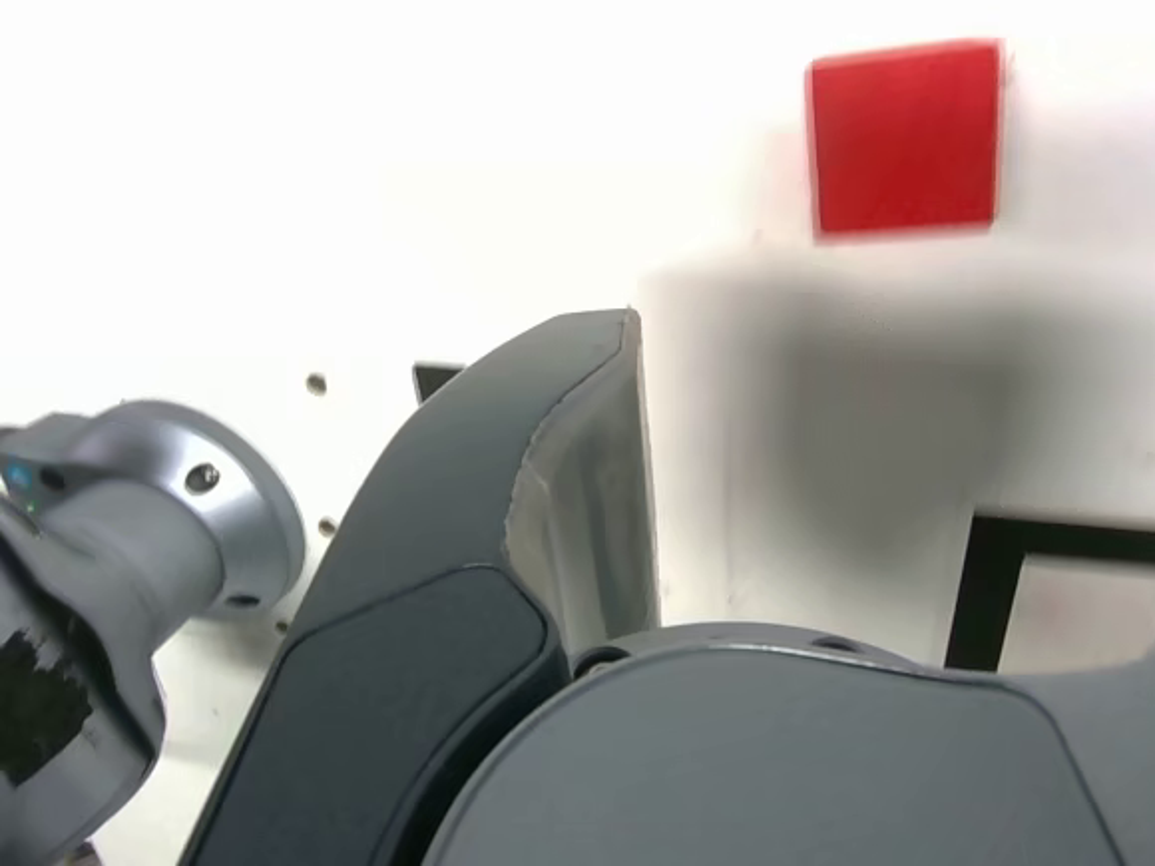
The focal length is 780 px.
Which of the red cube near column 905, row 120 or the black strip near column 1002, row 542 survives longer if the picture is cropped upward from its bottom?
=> The red cube
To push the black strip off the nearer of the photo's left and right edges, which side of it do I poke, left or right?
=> Left
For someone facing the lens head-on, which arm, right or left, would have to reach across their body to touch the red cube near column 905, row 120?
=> Right
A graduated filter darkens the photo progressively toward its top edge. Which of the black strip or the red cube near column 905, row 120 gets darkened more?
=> The red cube
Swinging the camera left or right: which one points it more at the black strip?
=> Right
